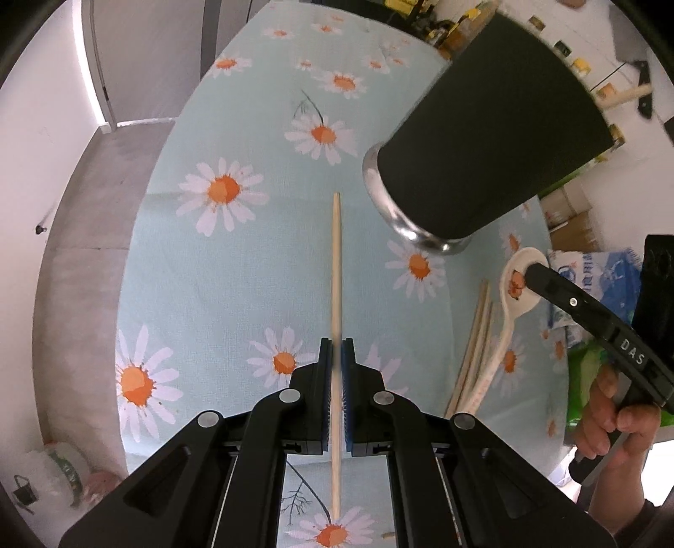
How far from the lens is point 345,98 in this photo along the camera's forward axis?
0.219 m

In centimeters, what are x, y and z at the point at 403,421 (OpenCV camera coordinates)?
(1.9, 4.1, 6.7)

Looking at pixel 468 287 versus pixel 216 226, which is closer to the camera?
pixel 216 226

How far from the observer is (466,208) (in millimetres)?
152

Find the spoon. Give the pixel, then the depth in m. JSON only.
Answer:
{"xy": [512, 291], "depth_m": 0.146}

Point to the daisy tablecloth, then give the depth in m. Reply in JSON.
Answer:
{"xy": [236, 269], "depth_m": 0.143}

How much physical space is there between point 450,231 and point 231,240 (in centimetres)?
15.3

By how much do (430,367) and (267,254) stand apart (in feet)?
0.436

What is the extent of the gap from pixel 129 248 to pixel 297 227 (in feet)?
0.367

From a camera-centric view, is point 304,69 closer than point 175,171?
No

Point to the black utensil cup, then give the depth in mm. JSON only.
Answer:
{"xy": [497, 139], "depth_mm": 100}

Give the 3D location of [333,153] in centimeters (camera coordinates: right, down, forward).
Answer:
(-0.4, -10.3, 19.1)

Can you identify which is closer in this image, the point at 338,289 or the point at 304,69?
the point at 338,289

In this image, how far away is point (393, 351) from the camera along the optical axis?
0.162 metres

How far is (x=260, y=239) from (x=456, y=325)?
0.509ft

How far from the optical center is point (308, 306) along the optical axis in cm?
15.2

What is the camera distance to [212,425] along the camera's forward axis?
0.062 m

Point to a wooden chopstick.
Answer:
(335, 261)

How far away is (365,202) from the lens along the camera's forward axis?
18.6 cm

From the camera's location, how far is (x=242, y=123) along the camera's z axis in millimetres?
171

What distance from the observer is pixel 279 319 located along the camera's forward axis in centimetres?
14.4

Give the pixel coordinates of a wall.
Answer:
(35, 168)
